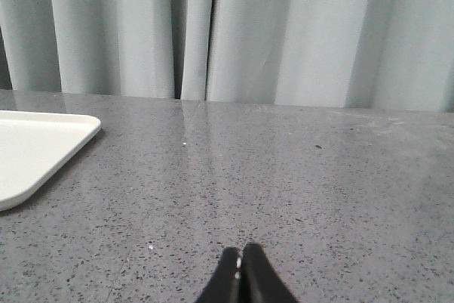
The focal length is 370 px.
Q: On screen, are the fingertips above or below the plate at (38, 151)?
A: below
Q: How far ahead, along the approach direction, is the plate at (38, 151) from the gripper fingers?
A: 276 mm
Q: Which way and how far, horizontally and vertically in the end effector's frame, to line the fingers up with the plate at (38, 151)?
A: left: 216 mm; down: 46 mm
